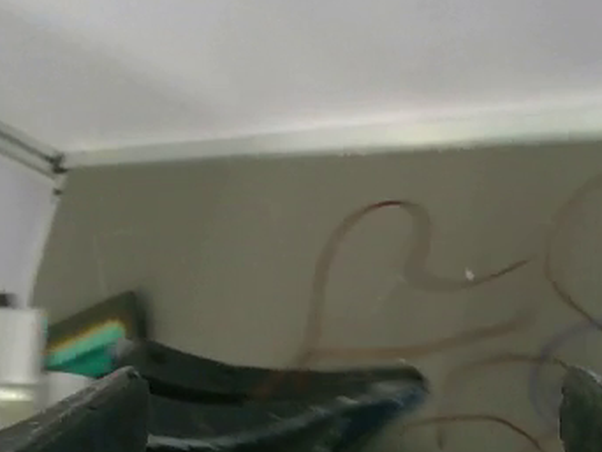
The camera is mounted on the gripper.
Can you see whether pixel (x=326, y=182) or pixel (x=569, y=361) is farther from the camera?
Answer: pixel (x=326, y=182)
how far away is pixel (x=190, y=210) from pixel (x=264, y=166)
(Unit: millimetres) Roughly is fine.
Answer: 99
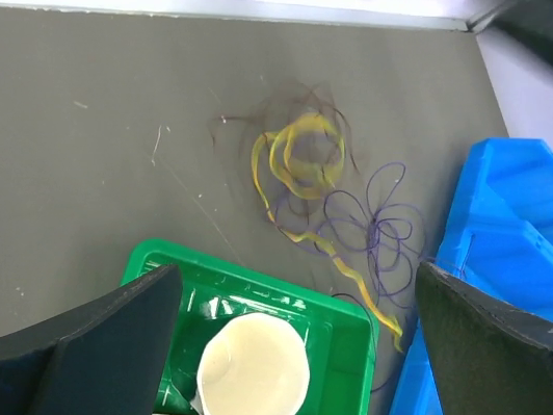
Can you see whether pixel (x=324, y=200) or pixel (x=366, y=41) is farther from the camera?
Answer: pixel (x=366, y=41)
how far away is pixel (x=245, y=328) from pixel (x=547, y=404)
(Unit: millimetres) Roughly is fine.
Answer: 226
